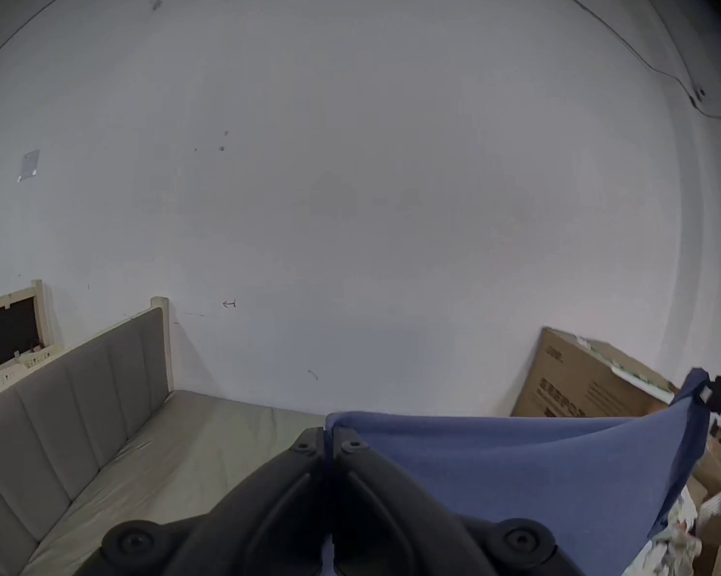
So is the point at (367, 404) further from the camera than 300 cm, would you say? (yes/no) No.
